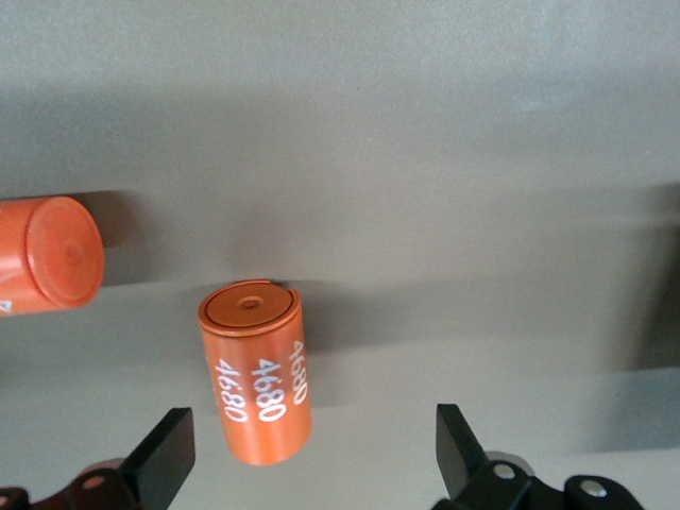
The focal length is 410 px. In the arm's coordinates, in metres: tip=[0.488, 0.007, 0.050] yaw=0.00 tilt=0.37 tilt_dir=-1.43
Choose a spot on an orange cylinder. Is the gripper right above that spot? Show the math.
Orange cylinder: at (256, 373)
Spot straight below the gripper: (316, 327)
Offset right in the picture ~ -0.026 m
Offset up in the picture ~ 0.008 m (measured in the arm's xy plane; from this camera angle, the point appears below the landing spot)
Picture right, in the arm's axes = (cos(yaw), sin(yaw)) = (cos(0.00), sin(0.00)) = (1.000, 0.000)
Picture up, in the arm's axes = (-sin(yaw), cos(yaw)) = (0.000, 1.000)
Move = offset right * picture right + offset up * picture up = -0.026 * (1.000, 0.000) + 0.008 * (0.000, 1.000) = (-0.026, 0.008) m
Target = tip + move = (0.488, 0.007) + (-0.026, 0.008) = (0.462, 0.015) m
Distance to move = sqrt((-0.026)**2 + 0.008**2) = 0.027 m
Lined up (within 0.02 m)? 0.027 >= 0.02, so no
